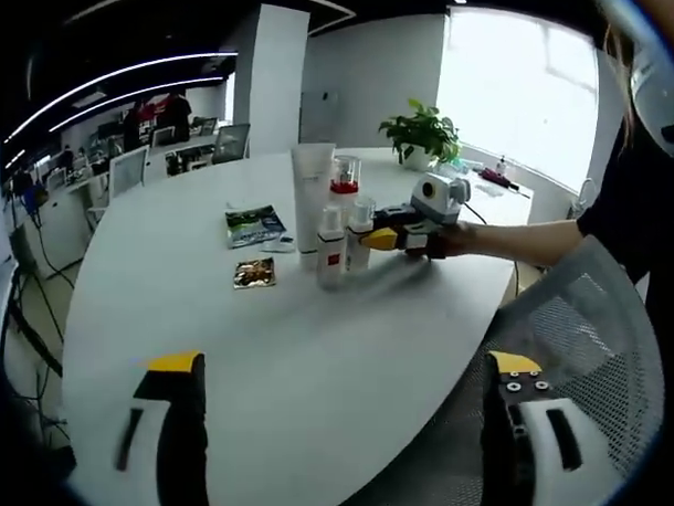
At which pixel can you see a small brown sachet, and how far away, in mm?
(254, 273), 339 mm

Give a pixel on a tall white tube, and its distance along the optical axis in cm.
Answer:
[312, 197], 29.4 cm

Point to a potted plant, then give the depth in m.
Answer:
[421, 136], 0.904 m

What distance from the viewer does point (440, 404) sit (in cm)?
18.4

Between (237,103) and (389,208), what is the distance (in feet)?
10.465

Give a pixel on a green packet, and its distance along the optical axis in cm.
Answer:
[252, 223], 46.2 cm

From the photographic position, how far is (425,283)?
345 mm

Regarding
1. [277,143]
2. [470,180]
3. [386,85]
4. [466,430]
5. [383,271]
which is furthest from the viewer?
[277,143]

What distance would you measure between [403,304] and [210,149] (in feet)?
8.145

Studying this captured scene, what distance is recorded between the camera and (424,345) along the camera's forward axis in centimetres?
24.9

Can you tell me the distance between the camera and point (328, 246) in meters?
0.281

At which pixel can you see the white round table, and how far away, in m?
(322, 362), 0.228 m

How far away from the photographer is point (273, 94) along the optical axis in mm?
2327

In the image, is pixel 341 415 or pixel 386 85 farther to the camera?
pixel 386 85

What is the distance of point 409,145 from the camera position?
94.9cm

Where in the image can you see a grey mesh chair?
(586, 351)

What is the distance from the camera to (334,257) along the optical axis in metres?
0.292

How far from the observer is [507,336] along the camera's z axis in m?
0.248

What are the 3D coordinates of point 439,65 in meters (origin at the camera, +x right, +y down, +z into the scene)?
(1.092, -2.056, 1.746)

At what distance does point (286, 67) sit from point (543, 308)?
325.2 centimetres

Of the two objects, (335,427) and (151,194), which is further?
(151,194)

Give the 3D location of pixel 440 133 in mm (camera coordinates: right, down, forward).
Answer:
(463, -544, 880)

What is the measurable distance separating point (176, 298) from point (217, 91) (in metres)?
6.641
